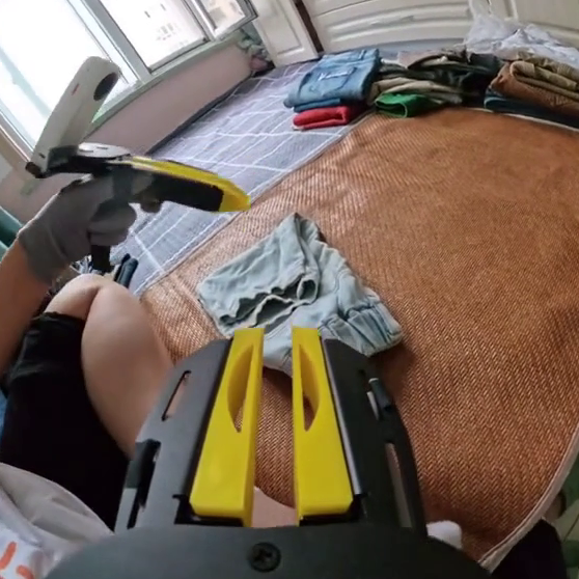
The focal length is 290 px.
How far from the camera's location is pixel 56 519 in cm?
16.9

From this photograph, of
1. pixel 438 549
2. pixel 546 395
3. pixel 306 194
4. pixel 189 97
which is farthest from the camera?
pixel 189 97

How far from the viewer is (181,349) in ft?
1.375

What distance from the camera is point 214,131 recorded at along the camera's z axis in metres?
1.338

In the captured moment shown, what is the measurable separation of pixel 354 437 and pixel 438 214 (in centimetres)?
42.5

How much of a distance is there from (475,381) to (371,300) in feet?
0.461

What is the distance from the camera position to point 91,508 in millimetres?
214

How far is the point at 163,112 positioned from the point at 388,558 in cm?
216.8

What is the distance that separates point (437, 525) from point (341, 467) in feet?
0.633

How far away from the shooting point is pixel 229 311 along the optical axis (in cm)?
42.3

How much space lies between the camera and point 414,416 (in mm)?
237

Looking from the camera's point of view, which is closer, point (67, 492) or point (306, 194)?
point (67, 492)

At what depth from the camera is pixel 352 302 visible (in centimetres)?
32.6

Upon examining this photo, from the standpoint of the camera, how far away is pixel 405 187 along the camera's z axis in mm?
478

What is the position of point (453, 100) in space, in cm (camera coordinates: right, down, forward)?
(42.2, -51.2, 61.8)

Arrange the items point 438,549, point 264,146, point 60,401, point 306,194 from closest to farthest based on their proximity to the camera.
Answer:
point 438,549 → point 60,401 → point 306,194 → point 264,146

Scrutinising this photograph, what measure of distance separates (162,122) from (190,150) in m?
0.697

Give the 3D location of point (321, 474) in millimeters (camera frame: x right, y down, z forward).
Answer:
(8, 44, 60)

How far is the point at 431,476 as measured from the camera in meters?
0.194

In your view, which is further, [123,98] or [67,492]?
[123,98]

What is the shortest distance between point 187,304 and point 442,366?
0.398 m

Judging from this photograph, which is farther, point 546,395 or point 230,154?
point 230,154

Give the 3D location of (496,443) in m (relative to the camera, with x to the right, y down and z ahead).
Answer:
(0.181, 0.124, 0.189)
